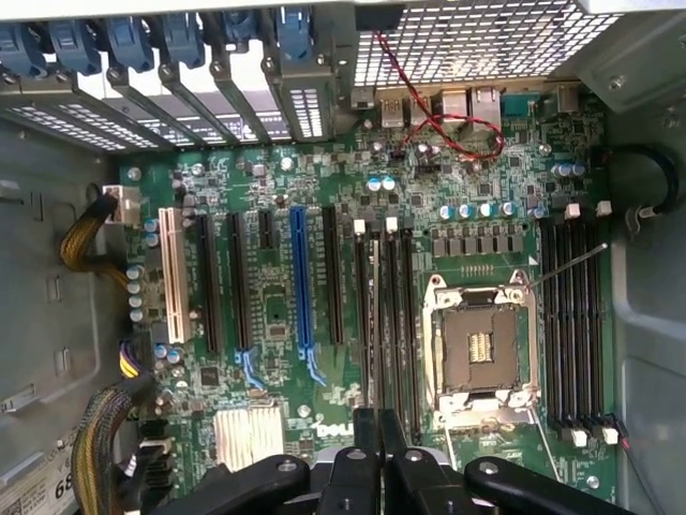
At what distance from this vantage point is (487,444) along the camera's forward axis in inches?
11.33

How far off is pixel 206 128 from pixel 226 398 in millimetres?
174

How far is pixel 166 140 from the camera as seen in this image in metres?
0.251

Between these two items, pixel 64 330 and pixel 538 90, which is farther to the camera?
pixel 538 90

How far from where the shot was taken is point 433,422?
286 millimetres

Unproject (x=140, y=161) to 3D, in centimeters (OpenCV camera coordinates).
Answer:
(-13.2, -6.6, 27.5)

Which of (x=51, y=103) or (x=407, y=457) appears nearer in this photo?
(x=407, y=457)

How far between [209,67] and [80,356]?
176 millimetres

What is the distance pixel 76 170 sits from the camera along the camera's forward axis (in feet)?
0.795

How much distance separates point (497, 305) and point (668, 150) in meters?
0.128

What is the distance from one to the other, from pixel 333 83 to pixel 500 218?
0.155 meters

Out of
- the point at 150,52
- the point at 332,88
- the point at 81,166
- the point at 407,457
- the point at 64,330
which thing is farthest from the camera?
the point at 81,166

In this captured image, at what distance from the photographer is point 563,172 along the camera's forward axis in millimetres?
272

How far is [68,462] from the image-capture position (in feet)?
0.727

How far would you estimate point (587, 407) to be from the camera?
0.932 ft

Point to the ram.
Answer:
(375, 321)

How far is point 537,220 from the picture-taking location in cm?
27.9

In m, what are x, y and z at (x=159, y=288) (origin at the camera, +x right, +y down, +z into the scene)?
(-0.121, 0.017, 0.278)
